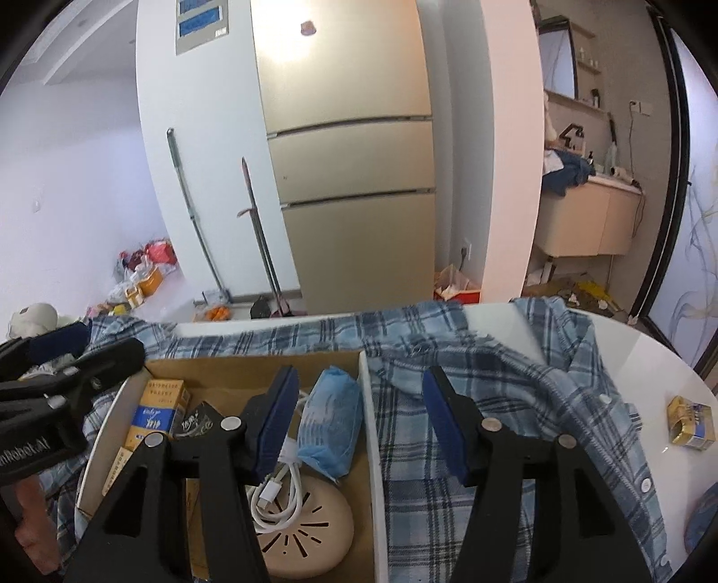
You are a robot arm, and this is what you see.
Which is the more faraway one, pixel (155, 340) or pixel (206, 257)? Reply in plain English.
It would be pixel (206, 257).
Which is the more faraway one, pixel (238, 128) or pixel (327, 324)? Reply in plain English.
It would be pixel (238, 128).
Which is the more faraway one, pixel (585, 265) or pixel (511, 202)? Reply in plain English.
It would be pixel (585, 265).
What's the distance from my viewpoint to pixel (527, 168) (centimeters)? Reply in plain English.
Approximately 84.3 centimeters.
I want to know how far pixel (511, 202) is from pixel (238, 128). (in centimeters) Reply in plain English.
About 132.5 centimeters, straight-line.
